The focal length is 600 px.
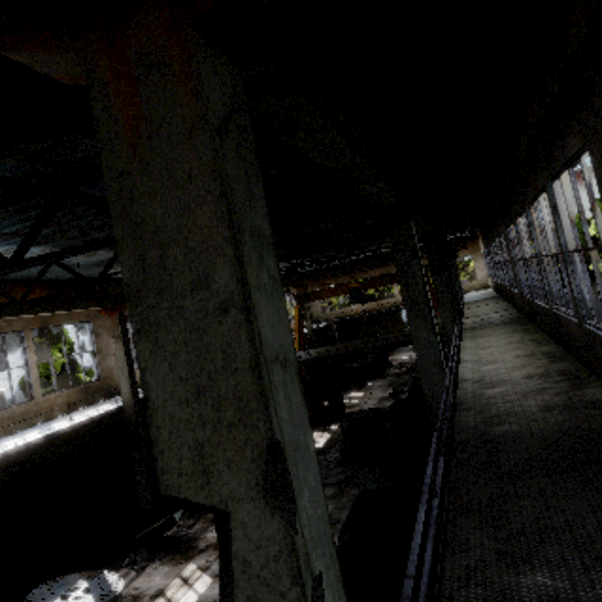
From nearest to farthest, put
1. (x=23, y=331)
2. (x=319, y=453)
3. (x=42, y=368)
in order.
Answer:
(x=23, y=331) < (x=319, y=453) < (x=42, y=368)

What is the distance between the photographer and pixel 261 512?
2236mm

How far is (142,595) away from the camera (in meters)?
16.6

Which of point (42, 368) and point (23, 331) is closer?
point (23, 331)

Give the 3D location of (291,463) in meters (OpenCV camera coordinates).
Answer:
(-0.03, 0.60, 2.34)

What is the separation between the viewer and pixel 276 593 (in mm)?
2238

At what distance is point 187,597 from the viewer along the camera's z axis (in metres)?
15.8

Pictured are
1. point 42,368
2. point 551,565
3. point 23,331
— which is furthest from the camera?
point 42,368

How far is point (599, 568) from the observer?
4.50m

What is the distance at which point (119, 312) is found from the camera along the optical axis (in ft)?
78.7

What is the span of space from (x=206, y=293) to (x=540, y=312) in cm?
1654

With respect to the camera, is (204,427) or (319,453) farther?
(319,453)

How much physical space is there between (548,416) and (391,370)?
124 ft

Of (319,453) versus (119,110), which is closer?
(119,110)

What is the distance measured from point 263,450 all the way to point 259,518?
24 centimetres

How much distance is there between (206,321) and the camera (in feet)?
7.41

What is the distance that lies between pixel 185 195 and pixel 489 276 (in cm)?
5378

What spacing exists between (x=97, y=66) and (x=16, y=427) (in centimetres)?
2259

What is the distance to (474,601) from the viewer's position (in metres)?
4.52

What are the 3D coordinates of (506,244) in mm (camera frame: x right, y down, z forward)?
(8315, -2310, 23769)

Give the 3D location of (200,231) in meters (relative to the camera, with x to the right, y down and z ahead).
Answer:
(-0.37, -0.26, 2.25)

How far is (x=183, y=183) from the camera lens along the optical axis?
2.25 meters

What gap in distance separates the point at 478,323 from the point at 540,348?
9922 millimetres
